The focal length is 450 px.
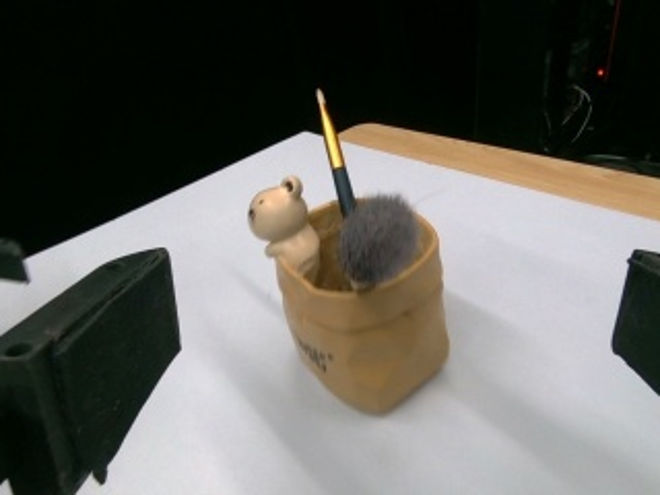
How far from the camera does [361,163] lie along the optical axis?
0.457 m

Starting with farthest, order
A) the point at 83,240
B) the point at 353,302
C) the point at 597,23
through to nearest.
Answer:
the point at 597,23 > the point at 83,240 > the point at 353,302

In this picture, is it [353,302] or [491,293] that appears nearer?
[353,302]

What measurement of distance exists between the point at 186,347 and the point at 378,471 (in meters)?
0.145

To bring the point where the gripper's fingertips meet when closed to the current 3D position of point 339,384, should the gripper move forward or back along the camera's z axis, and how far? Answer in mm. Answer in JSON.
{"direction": "forward", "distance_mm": 93}

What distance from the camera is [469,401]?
206 mm

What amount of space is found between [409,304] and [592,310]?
12.4cm

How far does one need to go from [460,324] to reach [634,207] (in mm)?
204

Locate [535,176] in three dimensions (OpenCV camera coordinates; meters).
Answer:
(0.191, -0.066, 0.407)

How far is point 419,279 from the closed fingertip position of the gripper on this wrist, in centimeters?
6.8

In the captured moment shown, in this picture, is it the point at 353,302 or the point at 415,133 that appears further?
the point at 415,133

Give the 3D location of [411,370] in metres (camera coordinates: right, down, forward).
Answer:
(0.037, 0.055, 0.199)

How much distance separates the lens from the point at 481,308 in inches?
10.00

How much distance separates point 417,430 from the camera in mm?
200

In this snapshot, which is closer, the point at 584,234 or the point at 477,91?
the point at 584,234

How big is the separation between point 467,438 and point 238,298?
177 mm

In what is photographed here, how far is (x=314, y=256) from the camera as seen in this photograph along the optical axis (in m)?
0.200

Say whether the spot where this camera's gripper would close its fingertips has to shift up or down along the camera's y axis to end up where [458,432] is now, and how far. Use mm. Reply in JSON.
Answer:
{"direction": "down", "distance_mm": 75}

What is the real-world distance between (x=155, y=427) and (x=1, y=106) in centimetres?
87.2

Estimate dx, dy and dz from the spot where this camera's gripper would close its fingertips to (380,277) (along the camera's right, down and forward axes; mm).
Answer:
(-1, 2, 14)

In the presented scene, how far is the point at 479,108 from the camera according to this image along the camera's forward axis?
1.358 m

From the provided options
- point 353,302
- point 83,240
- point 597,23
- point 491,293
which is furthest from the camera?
point 597,23

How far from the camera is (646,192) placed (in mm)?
351

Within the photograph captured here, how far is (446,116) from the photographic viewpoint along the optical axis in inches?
55.84

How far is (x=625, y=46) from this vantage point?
1.531 meters

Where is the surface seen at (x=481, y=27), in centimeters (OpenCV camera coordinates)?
(42.5, -61.5, 122.8)

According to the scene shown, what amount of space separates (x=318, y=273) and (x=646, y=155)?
1.855 meters
